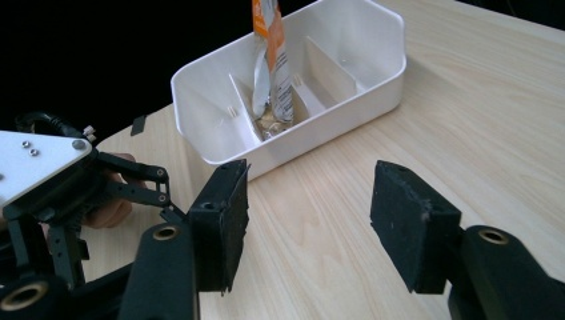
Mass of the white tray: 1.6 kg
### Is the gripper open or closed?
The gripper is open.

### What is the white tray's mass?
The white tray's mass is 1.6 kg.

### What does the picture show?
A robot gripper's black jaws are over a light wooden table, facing a white divided tray that holds an orange and white packet, with another mechanical device and part of a hand at the left.

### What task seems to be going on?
Sorting a packet into or out of a tray

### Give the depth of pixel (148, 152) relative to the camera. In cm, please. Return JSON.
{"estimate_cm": 42.4}

